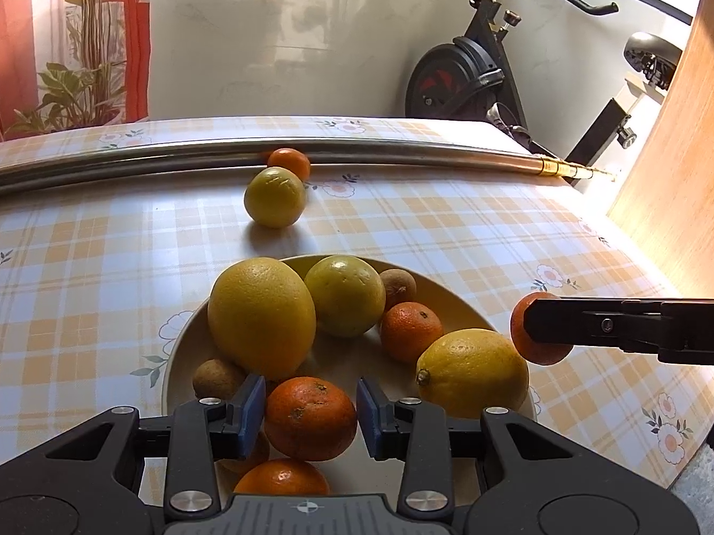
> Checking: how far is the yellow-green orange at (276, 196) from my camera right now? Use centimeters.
28.3
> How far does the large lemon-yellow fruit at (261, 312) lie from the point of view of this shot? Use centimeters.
18.2
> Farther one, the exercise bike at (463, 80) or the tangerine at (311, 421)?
exercise bike
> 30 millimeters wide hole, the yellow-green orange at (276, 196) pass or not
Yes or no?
no
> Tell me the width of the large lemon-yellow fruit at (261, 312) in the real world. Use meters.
0.054
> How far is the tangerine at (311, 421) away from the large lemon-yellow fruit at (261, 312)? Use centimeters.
6.8
